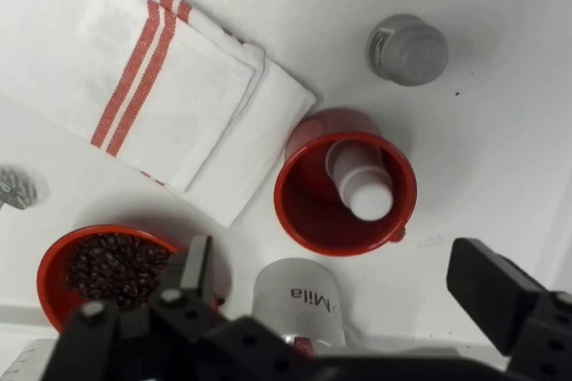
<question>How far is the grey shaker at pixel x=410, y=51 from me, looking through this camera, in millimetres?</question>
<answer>~253 mm.</answer>
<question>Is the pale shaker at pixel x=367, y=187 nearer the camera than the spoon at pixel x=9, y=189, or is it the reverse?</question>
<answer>The pale shaker.</answer>
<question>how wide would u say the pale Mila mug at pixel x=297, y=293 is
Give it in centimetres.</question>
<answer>~7.8 cm.</answer>
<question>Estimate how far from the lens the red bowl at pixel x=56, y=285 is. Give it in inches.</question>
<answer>~15.9 in.</answer>
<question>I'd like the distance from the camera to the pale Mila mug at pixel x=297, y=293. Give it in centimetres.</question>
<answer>~36.6 cm.</answer>
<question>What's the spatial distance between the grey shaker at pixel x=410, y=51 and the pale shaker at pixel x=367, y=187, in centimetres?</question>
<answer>~8.7 cm.</answer>
